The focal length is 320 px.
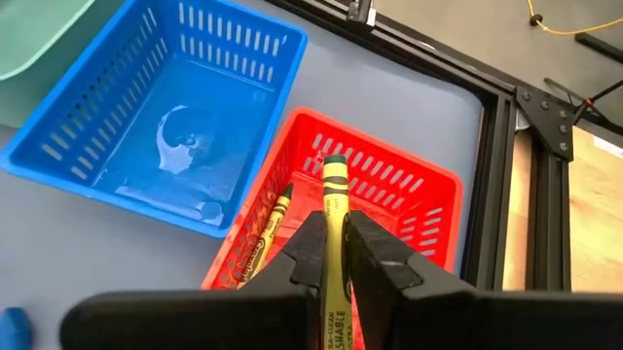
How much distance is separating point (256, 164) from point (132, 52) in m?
0.119

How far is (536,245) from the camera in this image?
0.822ft

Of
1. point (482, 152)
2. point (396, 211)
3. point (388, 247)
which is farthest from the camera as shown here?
point (482, 152)

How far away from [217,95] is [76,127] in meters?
0.097

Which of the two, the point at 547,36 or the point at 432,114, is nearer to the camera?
the point at 432,114

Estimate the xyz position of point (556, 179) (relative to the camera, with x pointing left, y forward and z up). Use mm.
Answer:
(-214, 274, -5)

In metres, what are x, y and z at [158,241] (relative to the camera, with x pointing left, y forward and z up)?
(0.095, 0.195, -0.042)

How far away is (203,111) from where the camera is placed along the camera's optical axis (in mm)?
237

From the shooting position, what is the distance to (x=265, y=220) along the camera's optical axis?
0.674ft

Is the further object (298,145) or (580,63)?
(580,63)

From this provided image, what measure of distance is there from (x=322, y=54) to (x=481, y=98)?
0.529 feet

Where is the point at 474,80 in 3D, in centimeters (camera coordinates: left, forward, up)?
(-15.8, 30.4, 9.1)

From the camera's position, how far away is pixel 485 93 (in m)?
0.305

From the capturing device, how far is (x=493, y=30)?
1.831 metres

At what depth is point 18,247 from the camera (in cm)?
17.9

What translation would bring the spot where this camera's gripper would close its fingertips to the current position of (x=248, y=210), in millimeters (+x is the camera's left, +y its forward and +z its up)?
(42, 50, 0)

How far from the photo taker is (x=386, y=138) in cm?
26.9

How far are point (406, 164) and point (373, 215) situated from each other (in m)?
0.053

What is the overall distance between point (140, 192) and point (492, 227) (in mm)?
255

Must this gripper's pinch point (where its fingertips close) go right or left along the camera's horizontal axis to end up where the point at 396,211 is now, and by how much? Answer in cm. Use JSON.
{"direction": "right", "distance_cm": 5.2}

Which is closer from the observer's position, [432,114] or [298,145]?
[298,145]

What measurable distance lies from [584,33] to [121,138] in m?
2.701

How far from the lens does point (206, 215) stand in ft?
0.680

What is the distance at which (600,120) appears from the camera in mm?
1690

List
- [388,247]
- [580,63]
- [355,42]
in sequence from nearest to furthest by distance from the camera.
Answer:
1. [388,247]
2. [355,42]
3. [580,63]

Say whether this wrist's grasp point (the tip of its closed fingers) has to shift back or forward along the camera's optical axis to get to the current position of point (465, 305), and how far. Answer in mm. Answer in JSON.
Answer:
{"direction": "back", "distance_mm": 70}

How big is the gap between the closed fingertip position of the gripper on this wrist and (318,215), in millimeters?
14
